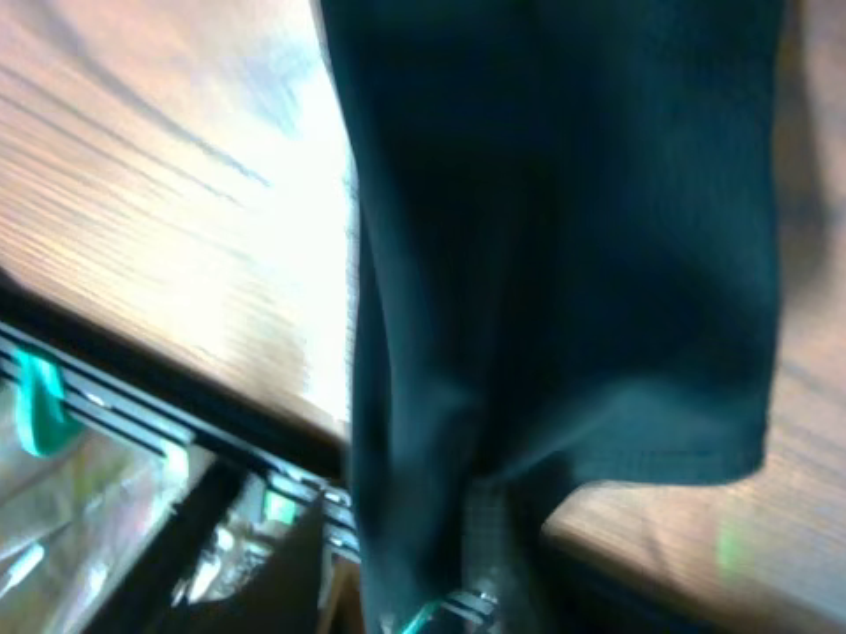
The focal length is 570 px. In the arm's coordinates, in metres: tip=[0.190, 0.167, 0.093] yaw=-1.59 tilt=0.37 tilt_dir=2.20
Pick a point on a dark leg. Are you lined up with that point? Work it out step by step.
Dark leg: at (559, 265)
Spot straight below the gripper: (508, 248)
Offset right in the image ≈ 0.015 m
Offset up in the image ≈ -0.005 m
Image right, in the arm's axes = (cos(yaw), sin(yaw)) = (cos(-1.59), sin(-1.59)) = (-0.019, -1.000)
Image up, in the arm's axes = (-sin(yaw), cos(yaw)) = (1.000, -0.019)
Move = offset right × image right + offset up × image up = 0.015 × (-0.019, -1.000) + (-0.005) × (1.000, -0.019) = (-0.005, -0.015) m
New position = tip + move = (0.190, 0.167) + (-0.005, -0.015) = (0.185, 0.152) m
Length of the move = √((-0.005)² + (-0.015)²) = 0.016 m
Lined up (within 0.02 m)? 0.016 < 0.02, so yes
